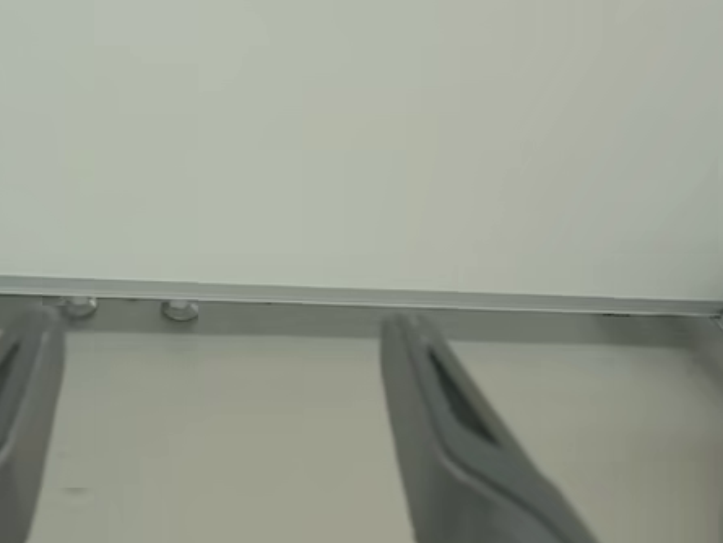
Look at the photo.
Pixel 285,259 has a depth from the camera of 0.71 m.
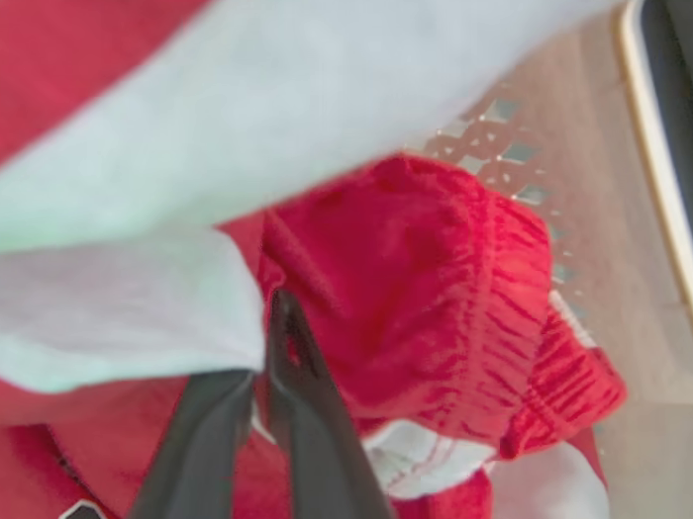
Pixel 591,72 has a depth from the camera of 0.12 m.
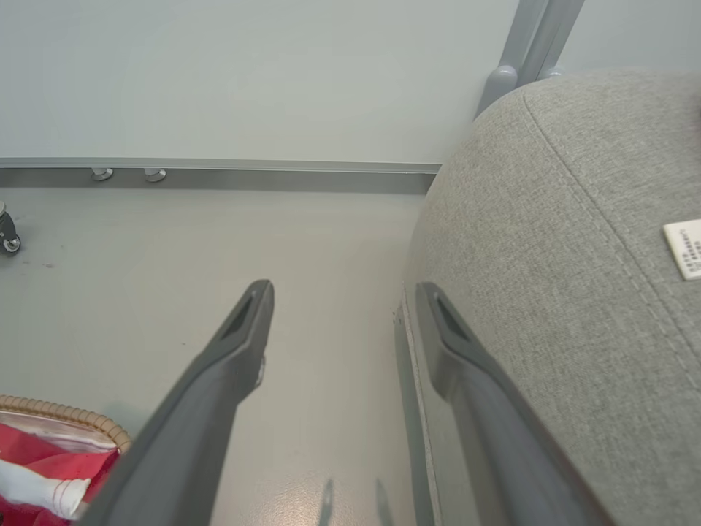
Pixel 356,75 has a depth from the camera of 0.48 m.
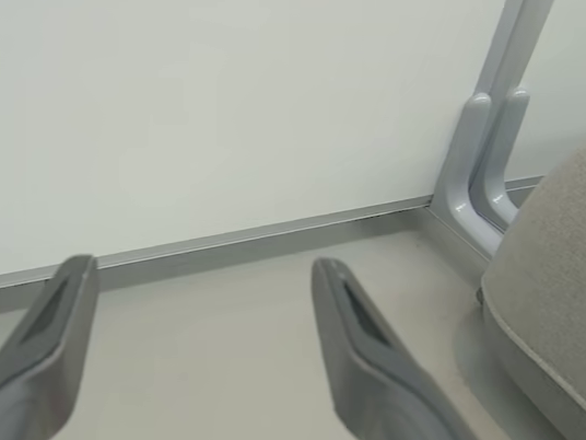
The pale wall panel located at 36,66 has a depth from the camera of 0.46 m.
